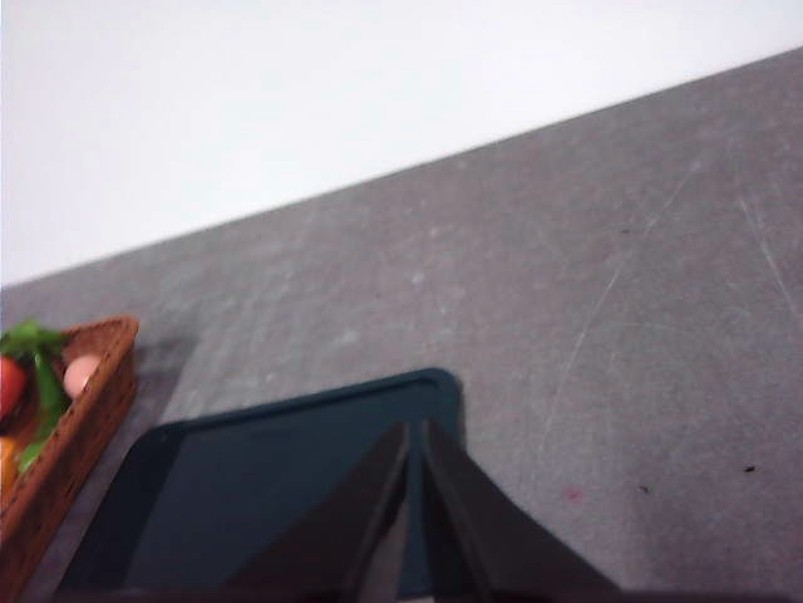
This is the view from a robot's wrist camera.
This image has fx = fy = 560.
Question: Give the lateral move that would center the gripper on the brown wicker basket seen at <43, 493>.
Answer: left: 24.9 centimeters

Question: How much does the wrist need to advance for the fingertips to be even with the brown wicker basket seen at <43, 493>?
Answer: roughly 20.6 centimeters

